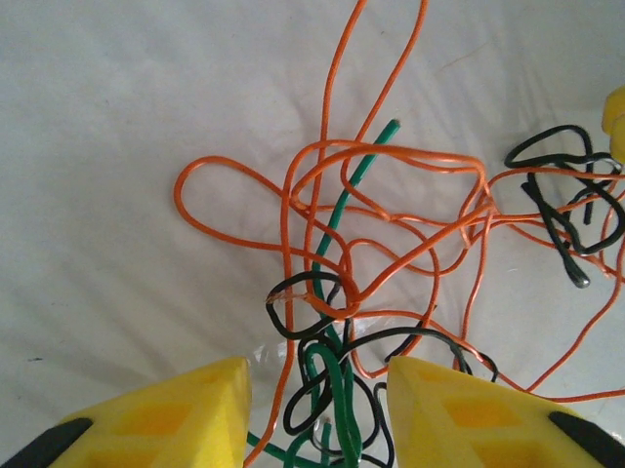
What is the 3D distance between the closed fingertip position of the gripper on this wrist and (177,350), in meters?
0.04

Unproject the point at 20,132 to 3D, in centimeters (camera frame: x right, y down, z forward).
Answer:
(-6.6, -2.3, 8.5)

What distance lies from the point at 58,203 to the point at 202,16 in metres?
0.06

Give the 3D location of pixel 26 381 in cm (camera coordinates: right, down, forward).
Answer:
(-6.9, 3.6, 9.1)

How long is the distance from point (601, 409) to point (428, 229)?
16.3 cm

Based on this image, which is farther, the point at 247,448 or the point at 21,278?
the point at 247,448

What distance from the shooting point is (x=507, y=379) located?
0.550 ft

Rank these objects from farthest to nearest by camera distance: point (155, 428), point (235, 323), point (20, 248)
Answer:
point (235, 323) → point (20, 248) → point (155, 428)

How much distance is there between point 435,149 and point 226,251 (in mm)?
82

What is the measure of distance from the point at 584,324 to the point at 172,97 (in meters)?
0.21

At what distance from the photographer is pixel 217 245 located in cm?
10.7

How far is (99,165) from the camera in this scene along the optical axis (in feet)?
0.30

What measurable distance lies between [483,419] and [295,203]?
72 millimetres

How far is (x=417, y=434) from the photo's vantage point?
0.07 m

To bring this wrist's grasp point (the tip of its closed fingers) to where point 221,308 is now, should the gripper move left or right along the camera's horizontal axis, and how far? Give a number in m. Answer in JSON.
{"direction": "left", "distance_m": 0.028}

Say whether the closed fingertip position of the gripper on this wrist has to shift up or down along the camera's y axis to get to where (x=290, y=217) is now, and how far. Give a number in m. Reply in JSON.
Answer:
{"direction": "up", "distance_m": 0.040}

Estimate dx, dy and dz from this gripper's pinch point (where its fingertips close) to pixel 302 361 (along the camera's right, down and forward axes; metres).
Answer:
(-0.005, 0.004, 0.022)

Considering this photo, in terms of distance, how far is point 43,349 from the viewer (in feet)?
0.30

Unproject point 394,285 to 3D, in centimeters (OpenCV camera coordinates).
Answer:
(2.9, 1.8, 13.5)

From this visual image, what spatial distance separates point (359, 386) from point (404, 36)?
12.0 cm

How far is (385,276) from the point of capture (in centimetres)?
12.7

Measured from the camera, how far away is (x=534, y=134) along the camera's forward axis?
0.520 feet

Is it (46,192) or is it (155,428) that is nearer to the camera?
(155,428)

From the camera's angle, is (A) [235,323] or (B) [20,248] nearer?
(B) [20,248]

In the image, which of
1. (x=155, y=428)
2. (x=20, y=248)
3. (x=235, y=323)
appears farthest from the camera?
(x=235, y=323)

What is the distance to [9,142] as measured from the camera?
0.278 ft

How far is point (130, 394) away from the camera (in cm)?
7.3
